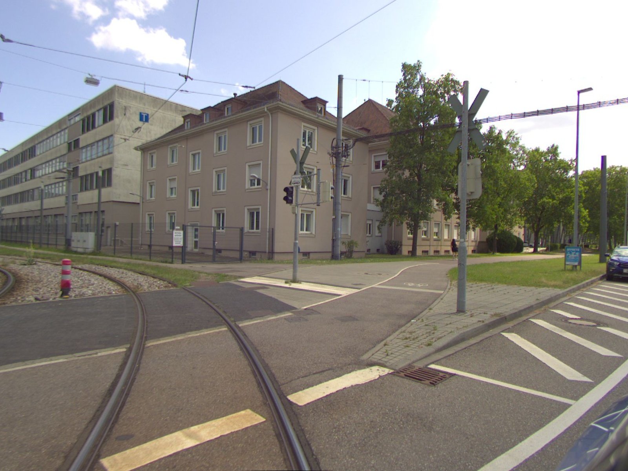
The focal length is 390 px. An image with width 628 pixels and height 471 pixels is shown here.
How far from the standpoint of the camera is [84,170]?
49.2m

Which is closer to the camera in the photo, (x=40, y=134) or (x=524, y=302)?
(x=524, y=302)

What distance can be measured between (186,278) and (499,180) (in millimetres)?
35329

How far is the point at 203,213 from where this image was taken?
31095 mm

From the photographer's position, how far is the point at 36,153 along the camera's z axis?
65196mm

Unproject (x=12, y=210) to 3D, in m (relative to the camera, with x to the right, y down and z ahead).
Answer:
(-60.48, -4.85, 74.66)

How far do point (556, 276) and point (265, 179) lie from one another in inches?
690

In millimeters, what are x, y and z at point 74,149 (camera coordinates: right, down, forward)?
(-33257, -11453, 51993)

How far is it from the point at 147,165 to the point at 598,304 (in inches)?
1467

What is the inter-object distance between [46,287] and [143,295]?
3.01 m

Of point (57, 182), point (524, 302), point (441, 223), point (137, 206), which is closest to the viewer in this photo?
point (524, 302)

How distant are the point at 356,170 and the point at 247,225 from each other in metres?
10.7

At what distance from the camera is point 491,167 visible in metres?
36.8

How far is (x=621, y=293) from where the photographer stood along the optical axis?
1244 cm

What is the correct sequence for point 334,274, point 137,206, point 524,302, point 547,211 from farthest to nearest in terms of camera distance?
point 547,211
point 137,206
point 334,274
point 524,302

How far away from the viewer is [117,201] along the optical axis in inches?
1726

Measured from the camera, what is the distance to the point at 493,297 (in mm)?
9991

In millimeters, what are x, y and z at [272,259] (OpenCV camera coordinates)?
(-2667, 1433, 24479)

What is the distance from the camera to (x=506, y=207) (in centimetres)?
4606

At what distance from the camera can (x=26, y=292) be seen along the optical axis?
351 inches

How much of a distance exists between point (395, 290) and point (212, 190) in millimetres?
22650

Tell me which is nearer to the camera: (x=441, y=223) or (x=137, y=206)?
(x=137, y=206)
